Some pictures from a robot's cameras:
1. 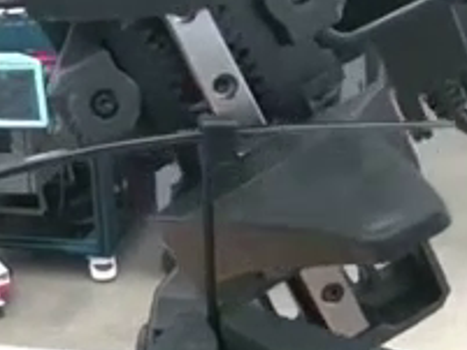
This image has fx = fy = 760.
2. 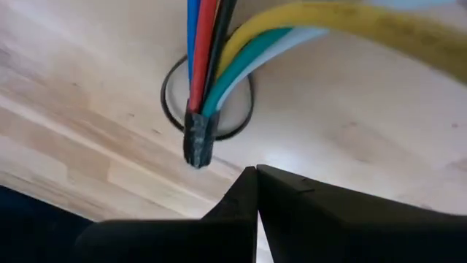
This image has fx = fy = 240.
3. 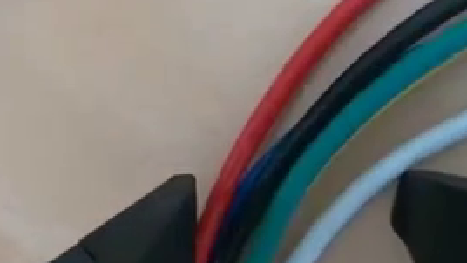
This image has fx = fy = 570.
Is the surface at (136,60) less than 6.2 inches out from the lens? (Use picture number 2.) yes
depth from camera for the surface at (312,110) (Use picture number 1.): approx. 7.6 inches
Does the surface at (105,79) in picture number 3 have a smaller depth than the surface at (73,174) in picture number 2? yes
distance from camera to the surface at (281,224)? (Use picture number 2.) approx. 3.0 inches
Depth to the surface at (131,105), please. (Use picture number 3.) approx. 4.8 inches
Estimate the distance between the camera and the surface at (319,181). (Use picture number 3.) approx. 4.3 inches
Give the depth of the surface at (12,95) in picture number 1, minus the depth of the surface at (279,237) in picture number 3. 86.8 inches
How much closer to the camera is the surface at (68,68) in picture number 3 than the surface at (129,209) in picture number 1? 108.1 inches
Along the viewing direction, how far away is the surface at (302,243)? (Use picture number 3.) approx. 4.2 inches
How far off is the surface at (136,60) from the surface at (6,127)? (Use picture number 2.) approx. 6.0 inches
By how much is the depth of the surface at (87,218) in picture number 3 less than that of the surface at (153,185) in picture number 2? 2.5 inches
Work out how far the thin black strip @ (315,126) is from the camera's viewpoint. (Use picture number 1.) approx. 7.0 inches
